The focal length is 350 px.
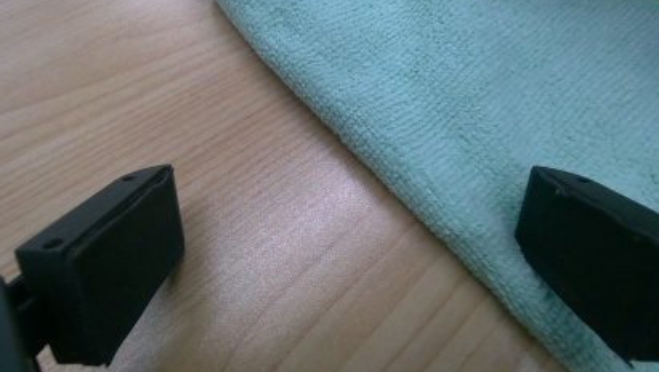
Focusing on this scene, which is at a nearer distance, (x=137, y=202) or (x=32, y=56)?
(x=137, y=202)

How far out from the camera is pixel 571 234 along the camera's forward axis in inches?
2.79

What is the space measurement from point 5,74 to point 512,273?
16.6 cm

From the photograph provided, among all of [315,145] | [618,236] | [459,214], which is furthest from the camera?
[315,145]

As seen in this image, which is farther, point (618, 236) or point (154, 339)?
point (154, 339)

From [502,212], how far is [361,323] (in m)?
0.046

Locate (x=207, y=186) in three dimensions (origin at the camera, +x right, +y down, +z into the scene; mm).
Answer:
(-36, 0, 103)

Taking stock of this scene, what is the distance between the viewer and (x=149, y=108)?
4.43 inches

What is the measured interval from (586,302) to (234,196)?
8.8 cm

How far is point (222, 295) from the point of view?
9.1 cm

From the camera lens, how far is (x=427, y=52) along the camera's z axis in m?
0.105

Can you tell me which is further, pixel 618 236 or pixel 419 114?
pixel 419 114

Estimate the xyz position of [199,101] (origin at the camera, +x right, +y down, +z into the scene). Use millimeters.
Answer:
(-43, -28, 114)

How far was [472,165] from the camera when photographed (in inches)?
3.61

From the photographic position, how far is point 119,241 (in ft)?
0.207

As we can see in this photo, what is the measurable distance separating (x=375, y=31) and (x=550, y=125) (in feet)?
0.190

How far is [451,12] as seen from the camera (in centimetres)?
11.2

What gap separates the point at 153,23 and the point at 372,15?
0.266ft

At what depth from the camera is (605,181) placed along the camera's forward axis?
0.094 meters

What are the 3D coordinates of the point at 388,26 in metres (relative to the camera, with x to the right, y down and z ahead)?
(0.018, -0.049, 0.107)

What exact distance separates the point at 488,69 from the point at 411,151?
1.57 inches

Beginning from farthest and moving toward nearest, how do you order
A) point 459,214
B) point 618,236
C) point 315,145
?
point 315,145
point 459,214
point 618,236

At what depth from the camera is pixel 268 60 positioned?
105 mm
